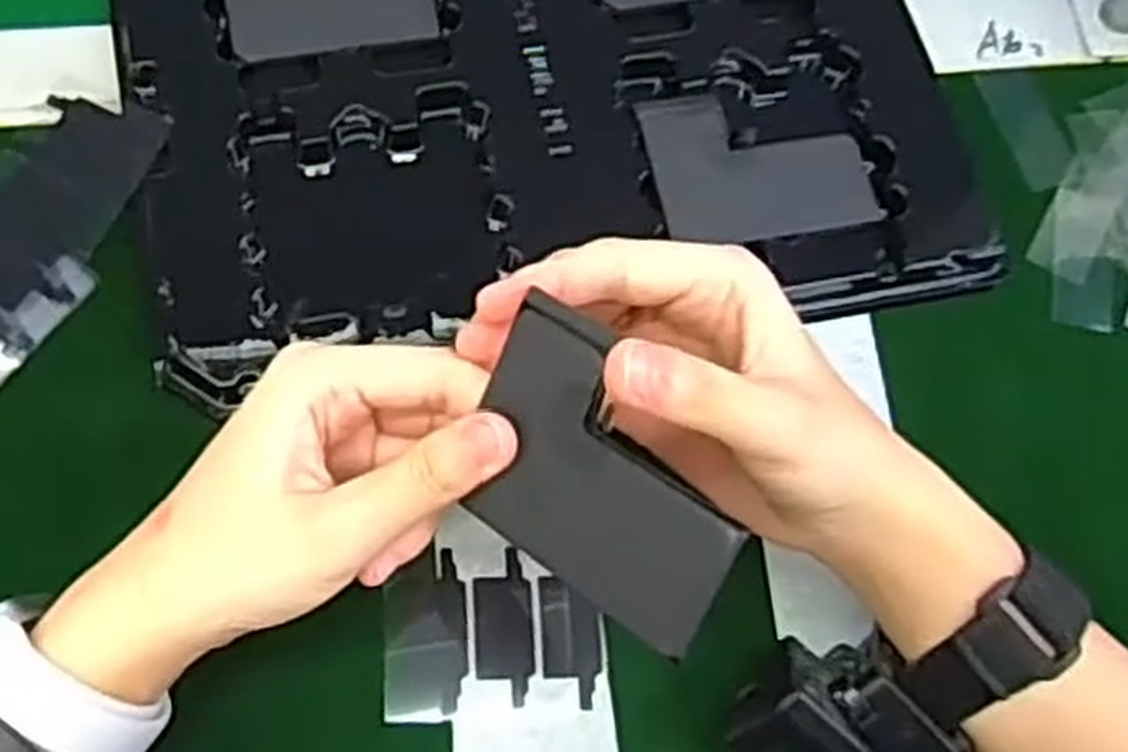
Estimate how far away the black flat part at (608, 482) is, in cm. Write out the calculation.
Edge pixels: (488, 383), (733, 568)
Real span ≈ 7.5 cm
Span in the image = √((733 - 488)² + (568 - 383)²) = 307 px
Focal length ≈ 1160 px
Depth = focal length × real span / span in the image = 1160 × 7.5 / 307 = 28.3 cm
